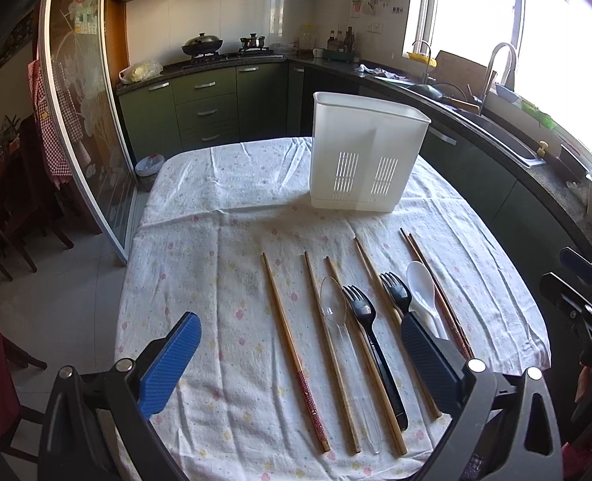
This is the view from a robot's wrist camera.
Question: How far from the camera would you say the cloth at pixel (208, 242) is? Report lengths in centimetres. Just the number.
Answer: 29.9

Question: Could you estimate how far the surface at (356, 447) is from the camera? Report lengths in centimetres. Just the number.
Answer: 14.6

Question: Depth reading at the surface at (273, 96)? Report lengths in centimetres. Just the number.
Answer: 165.8

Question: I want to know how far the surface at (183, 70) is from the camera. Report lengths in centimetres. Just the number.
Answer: 122.5

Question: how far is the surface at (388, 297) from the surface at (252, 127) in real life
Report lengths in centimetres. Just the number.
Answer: 189.4

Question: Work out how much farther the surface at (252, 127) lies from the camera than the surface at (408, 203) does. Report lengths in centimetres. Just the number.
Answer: 143.1

